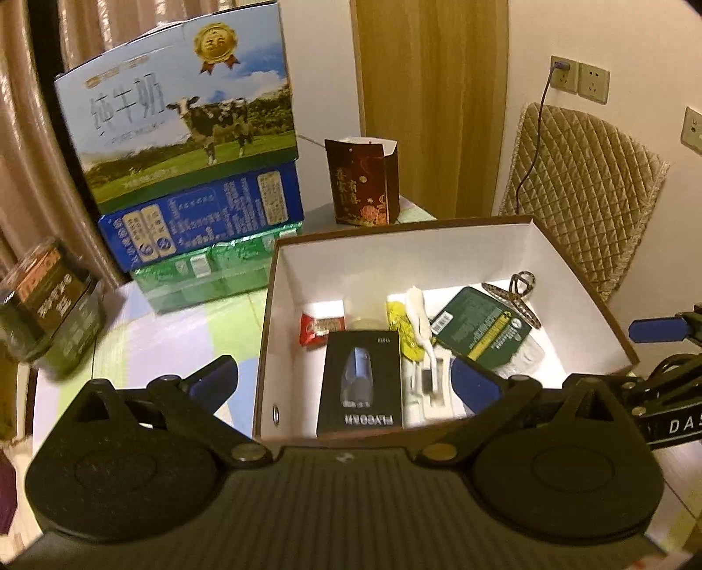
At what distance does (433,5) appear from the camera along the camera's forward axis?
0.524m

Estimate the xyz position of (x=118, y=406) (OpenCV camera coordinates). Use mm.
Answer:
(-61, 34, 68)

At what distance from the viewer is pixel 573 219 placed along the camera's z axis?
0.681 m

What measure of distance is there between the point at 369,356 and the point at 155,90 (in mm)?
373

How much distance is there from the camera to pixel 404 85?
24.70 inches

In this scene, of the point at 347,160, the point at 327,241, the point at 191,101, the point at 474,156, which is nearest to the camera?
the point at 191,101

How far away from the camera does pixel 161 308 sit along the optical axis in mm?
456

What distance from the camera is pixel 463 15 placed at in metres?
0.558

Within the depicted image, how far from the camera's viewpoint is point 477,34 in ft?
1.979

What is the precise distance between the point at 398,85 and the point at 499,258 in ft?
1.489

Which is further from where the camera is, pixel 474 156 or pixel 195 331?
pixel 474 156

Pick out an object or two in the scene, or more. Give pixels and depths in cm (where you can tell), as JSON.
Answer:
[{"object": "red wrapper", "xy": [320, 327], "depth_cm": 39.3}, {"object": "dark red paper bag", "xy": [363, 179], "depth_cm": 51.1}, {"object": "dark packet", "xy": [48, 298]}, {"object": "green packet", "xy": [482, 329], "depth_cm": 36.1}, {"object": "green pack", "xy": [210, 272], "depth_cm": 43.9}]

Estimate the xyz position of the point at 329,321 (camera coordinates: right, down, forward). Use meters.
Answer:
(-0.020, 0.049, 0.398)

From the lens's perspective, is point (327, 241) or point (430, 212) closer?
point (327, 241)

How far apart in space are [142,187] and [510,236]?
1.573ft

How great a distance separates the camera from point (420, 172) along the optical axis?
795mm

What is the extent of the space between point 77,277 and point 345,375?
0.428m

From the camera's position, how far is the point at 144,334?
1.434 feet
